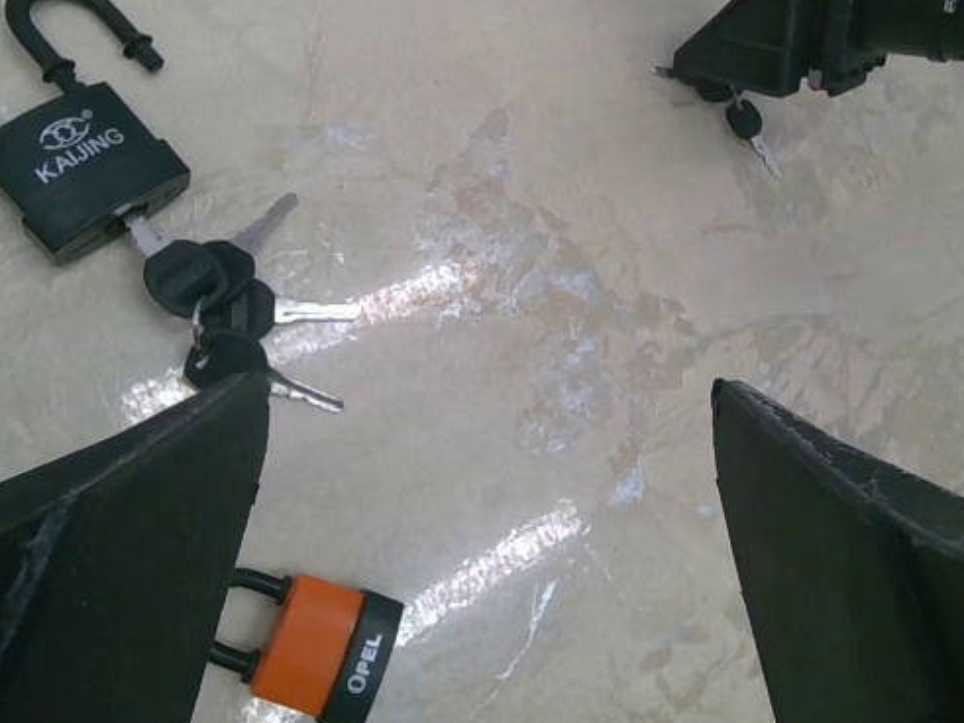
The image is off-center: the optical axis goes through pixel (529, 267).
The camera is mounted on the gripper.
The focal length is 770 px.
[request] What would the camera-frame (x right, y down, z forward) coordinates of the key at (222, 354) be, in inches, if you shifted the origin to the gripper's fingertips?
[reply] [-4.3, 0.3, 5.6]
